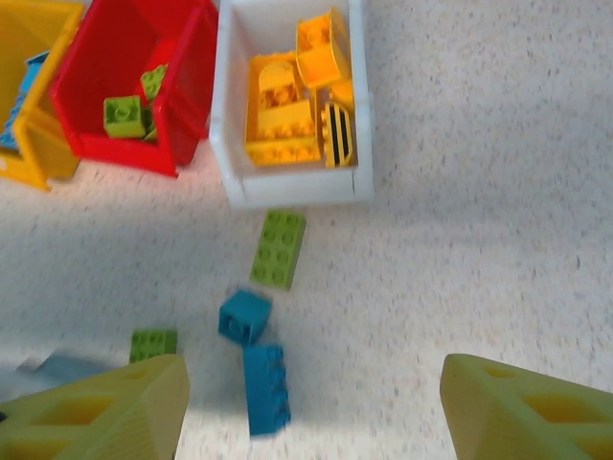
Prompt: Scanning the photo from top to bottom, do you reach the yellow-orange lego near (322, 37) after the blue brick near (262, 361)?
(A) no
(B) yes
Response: A

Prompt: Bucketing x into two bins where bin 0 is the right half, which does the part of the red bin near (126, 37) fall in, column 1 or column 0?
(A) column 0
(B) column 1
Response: B

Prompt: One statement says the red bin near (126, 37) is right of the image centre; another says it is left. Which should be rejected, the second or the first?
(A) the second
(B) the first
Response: B

